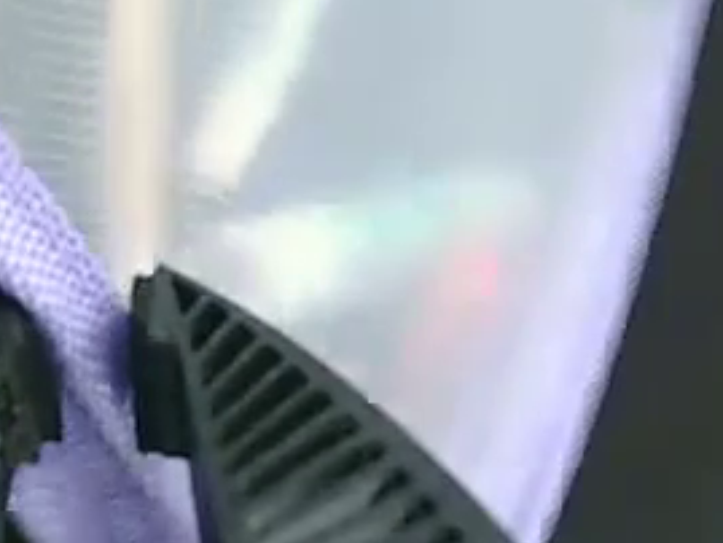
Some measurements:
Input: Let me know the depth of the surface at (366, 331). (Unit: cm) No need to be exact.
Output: about 23 centimeters
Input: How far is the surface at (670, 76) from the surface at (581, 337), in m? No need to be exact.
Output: about 0.08 meters
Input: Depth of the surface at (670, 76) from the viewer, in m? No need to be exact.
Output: about 0.34 meters
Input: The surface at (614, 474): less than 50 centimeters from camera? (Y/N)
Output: Y
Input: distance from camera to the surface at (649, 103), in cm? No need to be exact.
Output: about 33 centimeters
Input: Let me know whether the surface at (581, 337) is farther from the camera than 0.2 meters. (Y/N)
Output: Y
